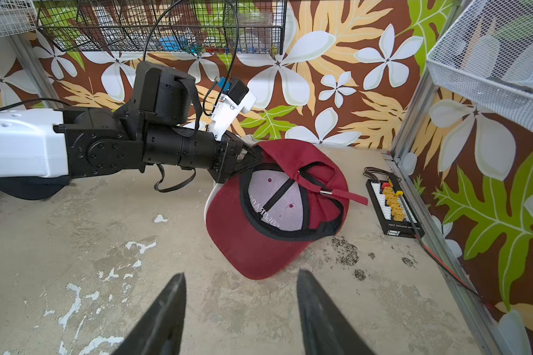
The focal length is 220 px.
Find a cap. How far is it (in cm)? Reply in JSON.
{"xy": [281, 205], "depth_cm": 46.4}
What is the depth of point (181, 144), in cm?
30.6
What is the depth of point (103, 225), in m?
0.475
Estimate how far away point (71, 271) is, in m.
0.400
